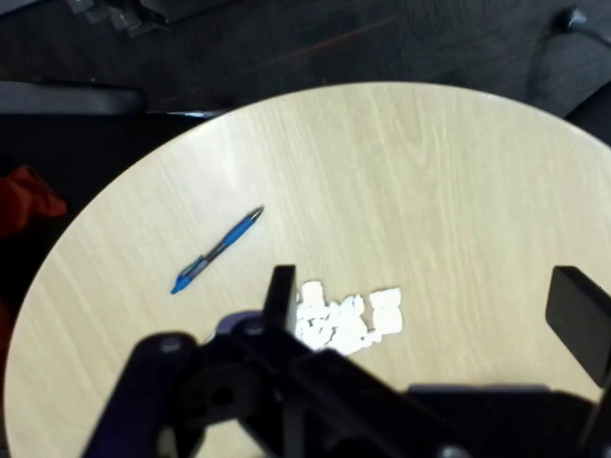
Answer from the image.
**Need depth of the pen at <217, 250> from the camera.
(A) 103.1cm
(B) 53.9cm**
B

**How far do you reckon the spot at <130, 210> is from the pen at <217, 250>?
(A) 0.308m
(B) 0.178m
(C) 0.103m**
C

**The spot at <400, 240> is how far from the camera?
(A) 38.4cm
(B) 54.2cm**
B

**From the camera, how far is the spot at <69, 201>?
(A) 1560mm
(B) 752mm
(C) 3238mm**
B

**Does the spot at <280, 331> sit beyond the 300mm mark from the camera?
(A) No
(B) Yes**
A

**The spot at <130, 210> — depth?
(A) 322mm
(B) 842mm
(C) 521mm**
C

